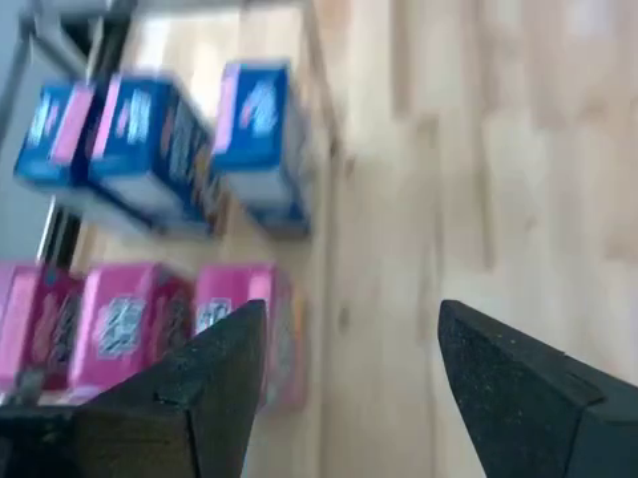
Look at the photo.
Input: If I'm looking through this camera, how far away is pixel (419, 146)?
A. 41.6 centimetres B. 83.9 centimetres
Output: A.
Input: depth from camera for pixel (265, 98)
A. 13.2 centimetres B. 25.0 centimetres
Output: B.
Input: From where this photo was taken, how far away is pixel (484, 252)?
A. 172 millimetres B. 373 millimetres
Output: B.
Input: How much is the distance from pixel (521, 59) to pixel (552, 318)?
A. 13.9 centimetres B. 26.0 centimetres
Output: B.
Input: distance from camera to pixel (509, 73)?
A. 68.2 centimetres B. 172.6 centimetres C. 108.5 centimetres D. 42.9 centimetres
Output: D.
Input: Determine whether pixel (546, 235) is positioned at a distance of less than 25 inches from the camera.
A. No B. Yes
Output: B.
